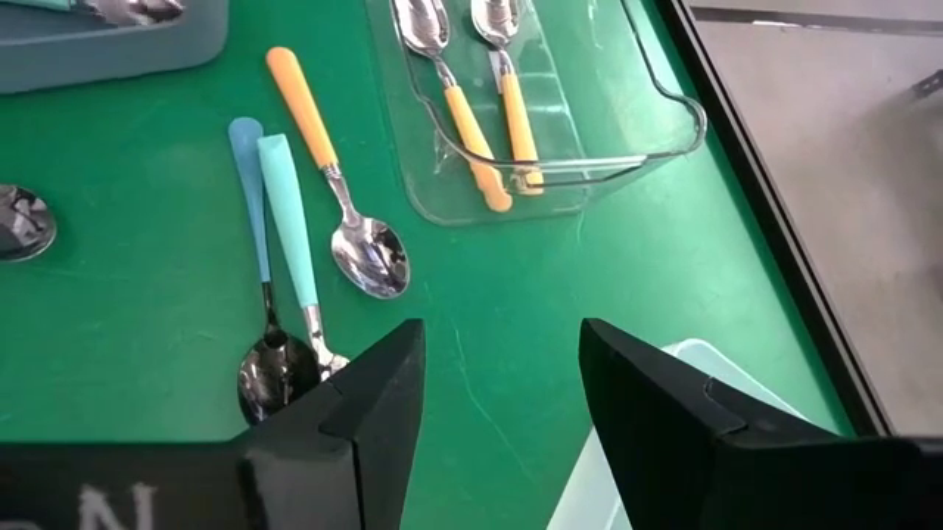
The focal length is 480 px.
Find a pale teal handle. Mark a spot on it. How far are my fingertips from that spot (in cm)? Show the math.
Where the fingertips would meet: pixel (515, 345), depth ≈ 10.9 cm
Pale teal handle: pixel (280, 175), depth ≈ 28.8 cm
Ahead = object depth − fingertip depth = 28.8 − 10.9 = 17.9 cm
Right of the fingertips ≈ -12.3 cm
Down from the fingertips ≈ -7.1 cm
Straight-line distance = √(ahead² + right² + down²) = √(17.9² + (-12.3)² + (-7.1)²) = 22.8 cm
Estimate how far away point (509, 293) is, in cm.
32.5
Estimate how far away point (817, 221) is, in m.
1.76
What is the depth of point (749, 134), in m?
0.43
